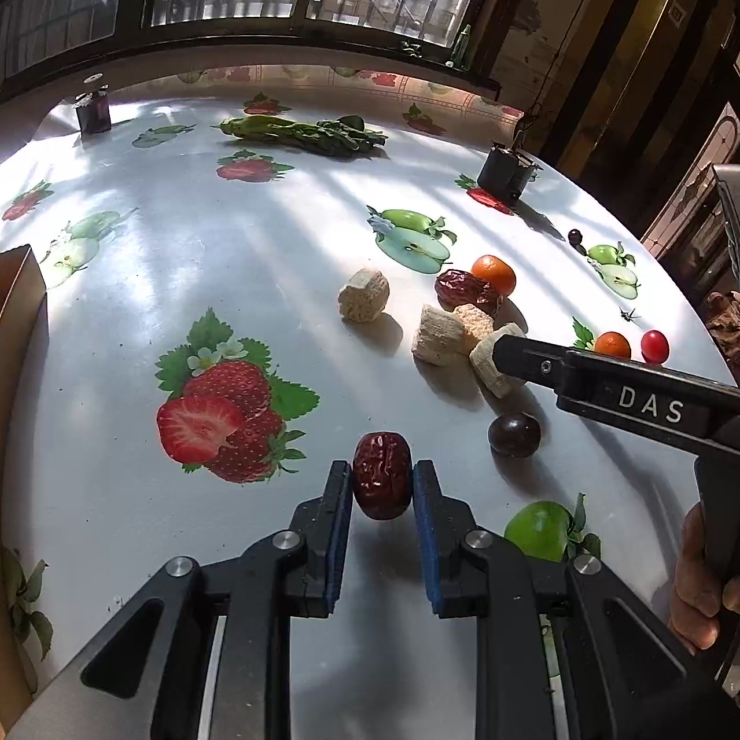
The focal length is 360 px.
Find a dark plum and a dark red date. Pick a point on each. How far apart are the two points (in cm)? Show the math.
Dark plum: at (514, 433), depth ≈ 15.6 cm
Dark red date: at (382, 475), depth ≈ 11.3 cm
Difference across the image ≈ 6.1 cm
Depth difference = 15.6 − 11.3 = 4.3 cm
Total distance = √(difference across the image² + depth difference²) = √(6.1² + 4.3²) = 7.5 cm
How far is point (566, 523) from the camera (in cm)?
15.6
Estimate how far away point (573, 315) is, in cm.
26.4
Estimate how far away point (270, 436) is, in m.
0.145
